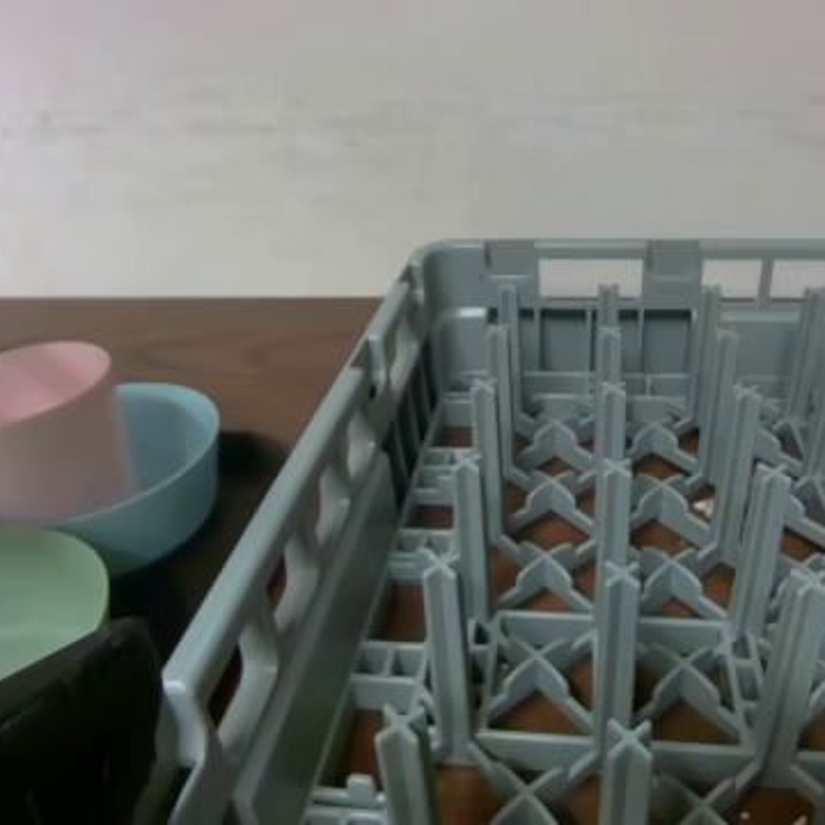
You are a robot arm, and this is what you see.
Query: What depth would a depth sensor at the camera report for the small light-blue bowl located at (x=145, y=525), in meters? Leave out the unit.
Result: 0.337
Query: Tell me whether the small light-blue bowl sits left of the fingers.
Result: Yes
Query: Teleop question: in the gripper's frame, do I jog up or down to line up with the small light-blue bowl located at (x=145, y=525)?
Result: down
